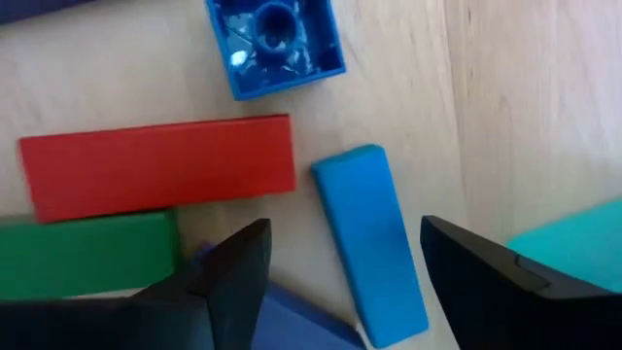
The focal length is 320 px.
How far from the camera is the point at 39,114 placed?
3.77 inches

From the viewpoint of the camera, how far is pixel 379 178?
10.4 centimetres

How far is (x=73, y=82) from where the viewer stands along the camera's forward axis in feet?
0.314

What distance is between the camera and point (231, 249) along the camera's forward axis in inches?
3.16

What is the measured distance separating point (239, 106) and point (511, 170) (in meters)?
0.112

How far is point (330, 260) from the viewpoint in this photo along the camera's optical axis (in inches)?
4.85

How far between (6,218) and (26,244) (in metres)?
0.019

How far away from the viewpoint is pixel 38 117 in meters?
0.096

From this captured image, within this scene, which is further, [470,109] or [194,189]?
[470,109]

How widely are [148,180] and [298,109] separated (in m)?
0.053

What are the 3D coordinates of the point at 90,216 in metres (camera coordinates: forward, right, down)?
(0.093, -0.066, 0.012)

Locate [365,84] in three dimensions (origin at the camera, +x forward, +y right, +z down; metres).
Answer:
(0.112, 0.019, -0.033)

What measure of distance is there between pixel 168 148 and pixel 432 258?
83mm

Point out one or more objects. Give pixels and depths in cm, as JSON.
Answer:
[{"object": "green bar", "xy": [87, 253], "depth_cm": 9.4}, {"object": "red bar", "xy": [155, 180], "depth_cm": 9.3}, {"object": "blue square brick", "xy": [275, 44], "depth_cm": 8.6}, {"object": "blue bar", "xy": [374, 243], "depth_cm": 10.9}]

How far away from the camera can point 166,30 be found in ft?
0.320

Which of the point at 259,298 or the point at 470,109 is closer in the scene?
the point at 259,298

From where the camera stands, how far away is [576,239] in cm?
13.2

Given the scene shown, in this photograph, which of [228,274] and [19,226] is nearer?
[228,274]
